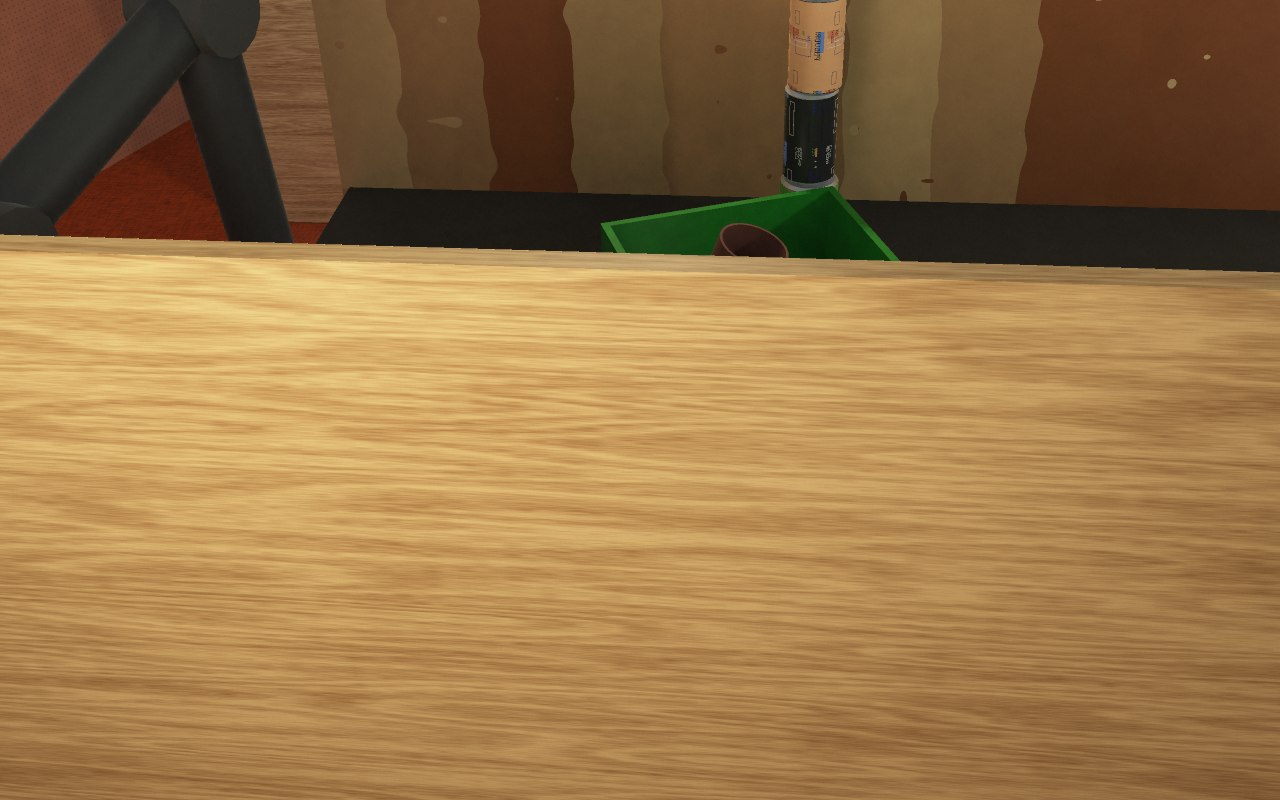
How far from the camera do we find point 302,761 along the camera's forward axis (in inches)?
44.72

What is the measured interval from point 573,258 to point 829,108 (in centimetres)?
98.6

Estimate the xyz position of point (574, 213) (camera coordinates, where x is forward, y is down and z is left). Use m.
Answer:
(2.016, -0.260, 0.091)

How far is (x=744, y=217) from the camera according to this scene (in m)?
1.778

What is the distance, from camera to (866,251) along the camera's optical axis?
1.709 meters

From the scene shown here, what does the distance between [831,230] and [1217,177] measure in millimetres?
564

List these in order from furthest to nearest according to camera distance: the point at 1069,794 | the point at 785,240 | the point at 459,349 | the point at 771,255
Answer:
the point at 785,240 > the point at 771,255 > the point at 1069,794 > the point at 459,349

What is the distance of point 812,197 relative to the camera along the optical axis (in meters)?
1.790

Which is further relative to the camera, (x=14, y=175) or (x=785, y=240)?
(x=785, y=240)

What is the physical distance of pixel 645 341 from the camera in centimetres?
87.3

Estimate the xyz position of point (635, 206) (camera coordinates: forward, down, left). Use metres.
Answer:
(2.028, -0.272, 0.006)

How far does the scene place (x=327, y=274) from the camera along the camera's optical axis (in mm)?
871

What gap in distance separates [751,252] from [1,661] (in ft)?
2.921

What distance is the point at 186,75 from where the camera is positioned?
1286mm

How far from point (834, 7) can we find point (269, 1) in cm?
194.4

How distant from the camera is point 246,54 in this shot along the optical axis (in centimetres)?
333.6

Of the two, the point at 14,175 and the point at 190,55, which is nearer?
the point at 14,175

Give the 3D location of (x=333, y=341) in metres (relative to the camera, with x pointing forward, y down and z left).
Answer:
(0.899, -0.036, 0.191)

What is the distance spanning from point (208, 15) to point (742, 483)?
65.3cm

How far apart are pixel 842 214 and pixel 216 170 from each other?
763 mm

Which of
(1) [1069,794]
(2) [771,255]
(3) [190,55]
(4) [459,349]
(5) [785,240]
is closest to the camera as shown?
(4) [459,349]

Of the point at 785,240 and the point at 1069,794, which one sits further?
the point at 785,240

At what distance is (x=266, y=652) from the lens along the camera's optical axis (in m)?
1.068
